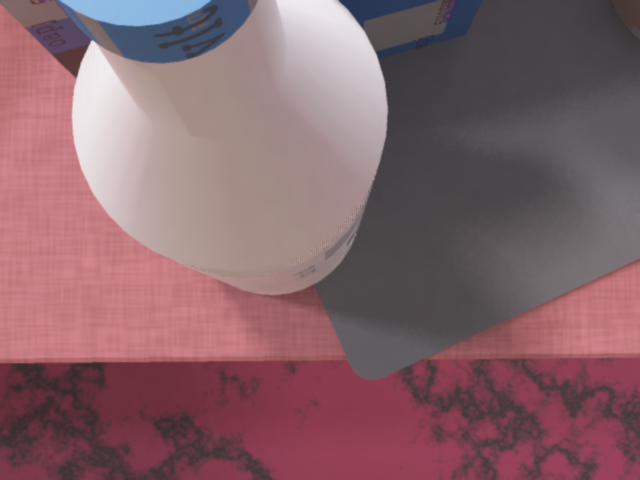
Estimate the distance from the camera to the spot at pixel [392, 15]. That's 36.6 cm.
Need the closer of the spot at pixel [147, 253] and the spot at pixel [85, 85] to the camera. Should be the spot at pixel [85, 85].
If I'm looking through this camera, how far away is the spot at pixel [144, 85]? 15.2 cm, roughly.
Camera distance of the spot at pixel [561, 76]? 42.4 cm.
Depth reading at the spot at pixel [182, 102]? It's about 15.9 cm away.
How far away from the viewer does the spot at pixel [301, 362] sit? Its depth is about 125.0 cm.
